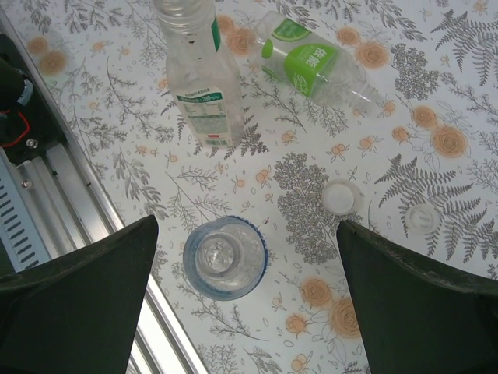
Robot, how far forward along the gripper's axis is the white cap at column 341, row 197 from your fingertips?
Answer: Depth-wise, along the approach, the white cap at column 341, row 197 lies in front of the fingers by 13.4 centimetres.
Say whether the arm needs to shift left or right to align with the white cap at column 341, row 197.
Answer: With respect to the fingers, the white cap at column 341, row 197 is located on the right.
